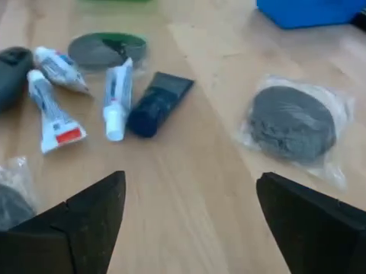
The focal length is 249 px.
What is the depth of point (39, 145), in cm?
21.2
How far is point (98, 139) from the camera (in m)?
0.219
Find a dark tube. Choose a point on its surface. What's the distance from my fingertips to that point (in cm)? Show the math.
Where the fingertips would meet: at (190, 181), depth ≈ 10.9 cm
Dark tube: at (153, 103), depth ≈ 22.1 cm
Forward = object depth - fingertip depth = 22.1 - 10.9 = 11.2 cm
Right of the fingertips ≈ -2.2 cm
Down from the fingertips ≈ -5.1 cm
Total distance = sqrt(forward^2 + right^2 + down^2) = sqrt(11.2^2 + (-2.2)^2 + (-5.1)^2) = 12.5 cm
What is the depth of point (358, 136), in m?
0.237
